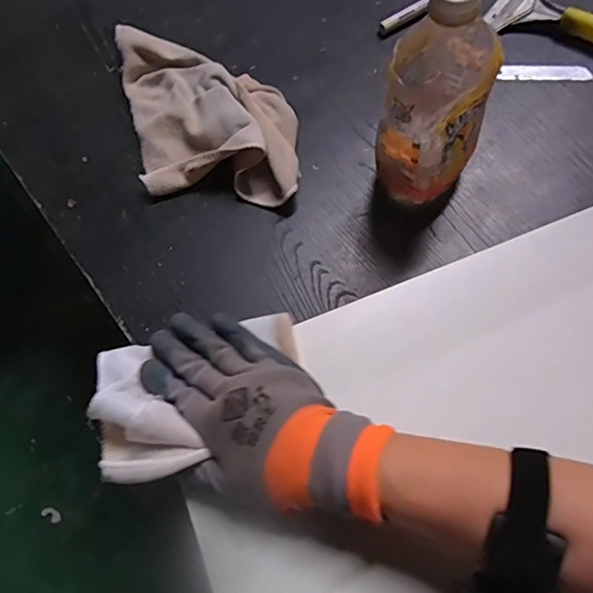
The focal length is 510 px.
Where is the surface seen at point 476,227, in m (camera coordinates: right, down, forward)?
(0.162, -0.062, 0.459)

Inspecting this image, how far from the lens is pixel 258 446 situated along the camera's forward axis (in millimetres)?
322

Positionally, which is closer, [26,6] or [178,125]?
[178,125]

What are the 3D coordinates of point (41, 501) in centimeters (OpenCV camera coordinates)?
(-54.9, 44.3, 110.5)

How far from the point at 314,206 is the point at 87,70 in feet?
1.003

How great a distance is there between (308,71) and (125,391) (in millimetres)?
378

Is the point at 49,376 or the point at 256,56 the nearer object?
the point at 256,56

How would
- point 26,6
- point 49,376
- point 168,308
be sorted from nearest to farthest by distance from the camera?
1. point 168,308
2. point 26,6
3. point 49,376

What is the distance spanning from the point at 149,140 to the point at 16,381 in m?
1.137

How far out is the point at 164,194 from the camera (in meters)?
0.485

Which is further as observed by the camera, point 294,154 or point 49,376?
point 49,376

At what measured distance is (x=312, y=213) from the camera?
473 millimetres

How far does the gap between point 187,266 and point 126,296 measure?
0.195 feet

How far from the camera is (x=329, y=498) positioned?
0.305 metres

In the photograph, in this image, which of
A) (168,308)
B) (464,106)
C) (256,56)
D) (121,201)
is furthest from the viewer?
(256,56)

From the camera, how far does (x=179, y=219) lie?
1.576 feet

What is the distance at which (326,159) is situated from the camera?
0.496 metres

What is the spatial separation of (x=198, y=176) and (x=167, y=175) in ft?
0.094

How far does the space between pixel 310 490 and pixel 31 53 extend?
572 mm

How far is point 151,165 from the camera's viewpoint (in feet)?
1.635

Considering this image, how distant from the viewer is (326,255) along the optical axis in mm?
457

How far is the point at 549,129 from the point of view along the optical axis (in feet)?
1.636

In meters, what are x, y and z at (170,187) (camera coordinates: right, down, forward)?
(-0.118, -0.103, 0.483)
